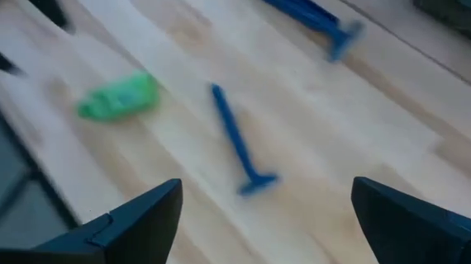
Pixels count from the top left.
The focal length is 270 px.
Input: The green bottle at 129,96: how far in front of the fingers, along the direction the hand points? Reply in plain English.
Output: The fingertips would draw level with the green bottle at 129,96 after a forward move of 0.185 m.
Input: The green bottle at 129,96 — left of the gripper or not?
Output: yes
